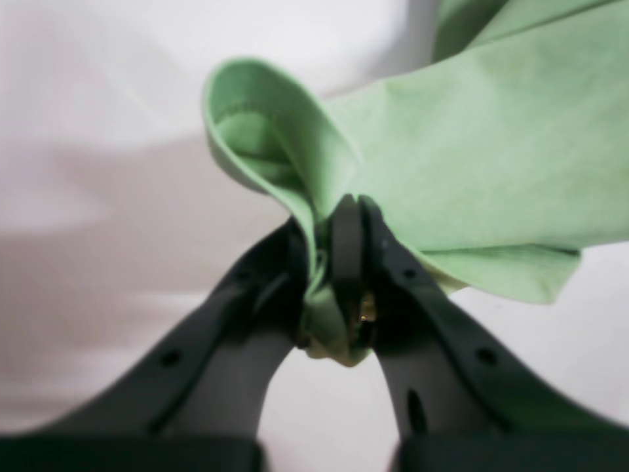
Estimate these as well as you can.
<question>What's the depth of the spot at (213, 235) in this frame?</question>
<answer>Around 8.3 inches</answer>
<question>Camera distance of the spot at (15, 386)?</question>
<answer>Around 10.5 inches</answer>
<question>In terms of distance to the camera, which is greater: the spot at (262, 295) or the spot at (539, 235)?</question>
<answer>The spot at (539, 235)</answer>
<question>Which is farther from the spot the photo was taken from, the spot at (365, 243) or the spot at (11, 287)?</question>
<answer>The spot at (11, 287)</answer>
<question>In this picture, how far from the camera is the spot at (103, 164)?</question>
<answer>Around 8.5 inches</answer>
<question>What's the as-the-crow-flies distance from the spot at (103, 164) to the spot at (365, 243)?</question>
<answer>Around 7.3 inches</answer>
